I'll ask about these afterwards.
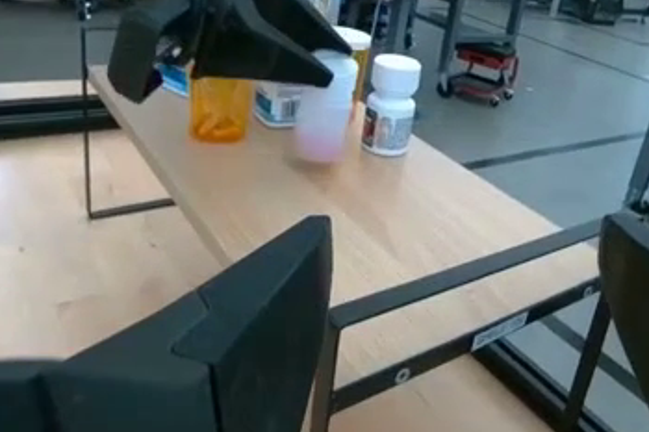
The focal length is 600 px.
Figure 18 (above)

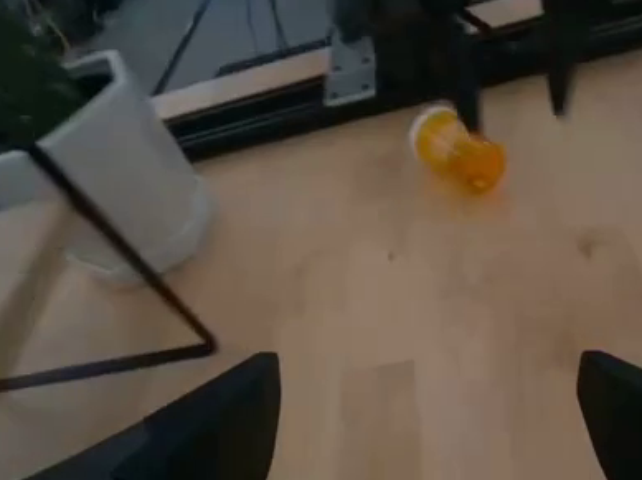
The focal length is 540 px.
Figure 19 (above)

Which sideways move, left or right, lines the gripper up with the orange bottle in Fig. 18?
Left.
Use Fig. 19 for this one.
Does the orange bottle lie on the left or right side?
Right.
